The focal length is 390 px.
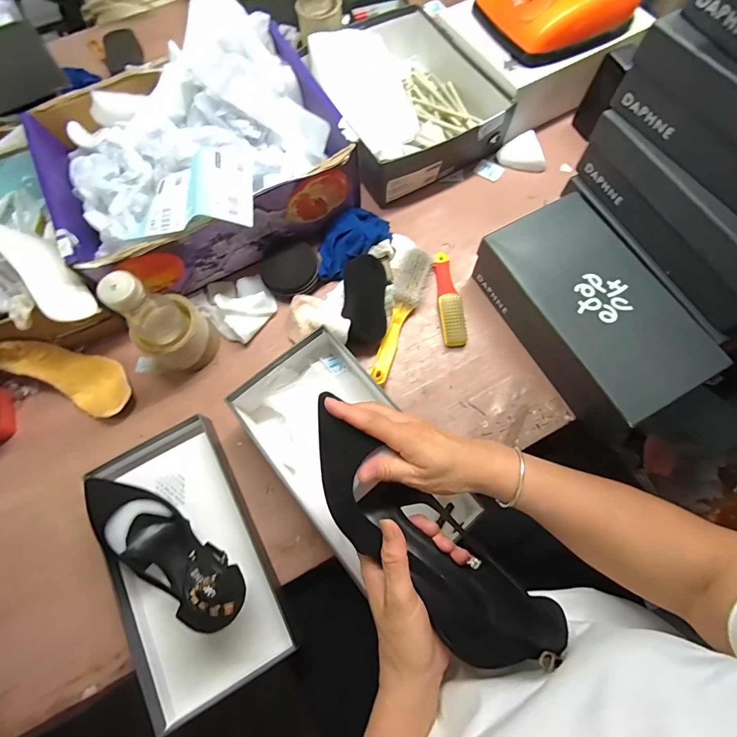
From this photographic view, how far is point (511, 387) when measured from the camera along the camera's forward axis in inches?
21.95

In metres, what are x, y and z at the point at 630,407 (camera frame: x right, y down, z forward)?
(0.298, 0.043, 0.444)

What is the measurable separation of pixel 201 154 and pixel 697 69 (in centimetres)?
55.7

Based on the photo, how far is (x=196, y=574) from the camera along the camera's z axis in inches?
17.81

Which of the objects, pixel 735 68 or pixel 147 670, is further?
pixel 147 670

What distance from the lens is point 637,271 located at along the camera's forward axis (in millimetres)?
505

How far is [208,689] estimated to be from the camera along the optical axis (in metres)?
0.465

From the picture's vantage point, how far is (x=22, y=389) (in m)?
0.584

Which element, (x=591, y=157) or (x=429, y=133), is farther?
(x=429, y=133)

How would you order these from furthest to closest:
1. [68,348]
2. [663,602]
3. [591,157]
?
[68,348] → [591,157] → [663,602]

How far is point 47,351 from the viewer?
0.565 metres

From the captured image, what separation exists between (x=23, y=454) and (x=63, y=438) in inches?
2.36

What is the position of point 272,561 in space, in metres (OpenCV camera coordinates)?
(-0.120, 0.240, 0.505)

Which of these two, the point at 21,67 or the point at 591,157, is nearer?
the point at 591,157

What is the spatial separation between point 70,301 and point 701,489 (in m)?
1.136

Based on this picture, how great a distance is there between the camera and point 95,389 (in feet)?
1.901

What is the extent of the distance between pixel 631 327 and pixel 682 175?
0.179 m

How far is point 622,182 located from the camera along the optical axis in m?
0.490

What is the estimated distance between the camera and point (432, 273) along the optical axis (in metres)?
0.617

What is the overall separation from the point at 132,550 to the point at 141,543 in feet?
0.040

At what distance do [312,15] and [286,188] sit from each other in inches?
17.49

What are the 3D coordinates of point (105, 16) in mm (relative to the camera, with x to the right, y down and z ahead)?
(-652, -878, 936)

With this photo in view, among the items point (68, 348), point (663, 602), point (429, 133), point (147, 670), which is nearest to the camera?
point (663, 602)
